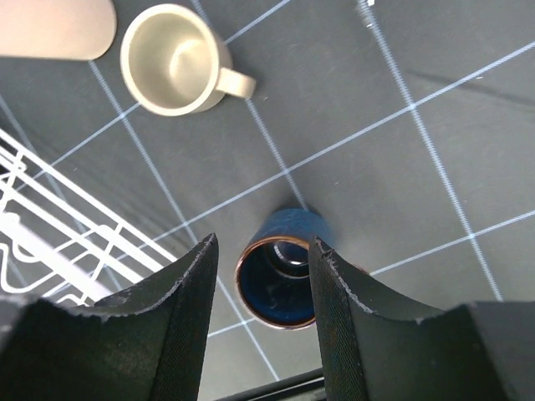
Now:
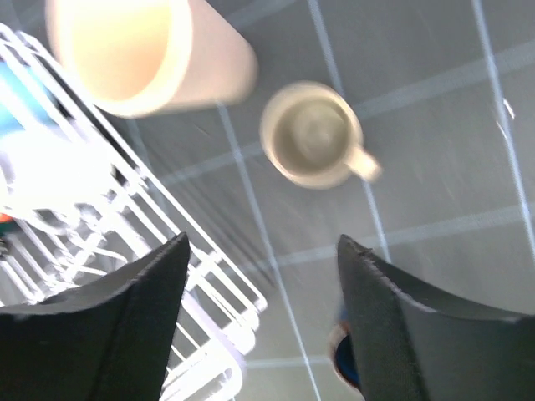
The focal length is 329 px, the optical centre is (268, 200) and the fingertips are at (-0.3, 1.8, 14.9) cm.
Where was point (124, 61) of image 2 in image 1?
out of view
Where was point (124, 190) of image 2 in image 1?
[8, 183]
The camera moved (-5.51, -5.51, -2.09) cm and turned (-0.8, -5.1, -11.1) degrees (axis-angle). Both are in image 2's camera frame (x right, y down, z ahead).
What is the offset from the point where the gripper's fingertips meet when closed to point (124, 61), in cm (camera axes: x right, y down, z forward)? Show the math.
Same point in image 1: out of view, so can't triangulate
Depth ≈ 21.5 cm
Right of the camera = (x − centre x) × depth ÷ focal length = (124 − 268) × 21.5 ÷ 329 = -9.4 cm
Down from the camera = (y − centre y) × depth ÷ focal length = (61 − 200) × 21.5 ÷ 329 = -9.1 cm
From the fingertips = (right, down, depth) − fingertips = (-9.4, -9.1, 21.5) − (-0.3, 1.8, 14.9) = (-9.1, -10.9, 6.6) cm
Between the fingers? no
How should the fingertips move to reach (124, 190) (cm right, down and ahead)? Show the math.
Same point in image 1: (8, 183)
Lens distortion: small
With the camera's turn undone = (8, 183) rotated by (0.8, 5.1, 11.1) degrees = (60, 136)
Parallax in x = 60 − 124 = -64 px
Pixels from centre = 60 − 268 = -208 px
Depth = (focal length × move right − pixels from centre × move ahead) ÷ parallax = (329 × (-5.51) − (-208) × (-2.09)) ÷ (-64) = (-1812.79 − 434.72) ÷ (-64) = -2247.51 ÷ (-64) = 35.1 cm
Right of the camera = (x − centre x) × depth ÷ focal length = (124 − 268) × 35.1 ÷ 329 = -15.4 cm
Down from the camera = (y − centre y) × depth ÷ focal length = (190 − 200) × 35.1 ÷ 329 = -1.1 cm
From the fingertips = (right, down, depth) − fingertips = (-15.4, -1.1, 35.1) − (-0.3, 1.8, 14.9) = (-15.1, -2.9, 20.2) cm
Between the fingers? no
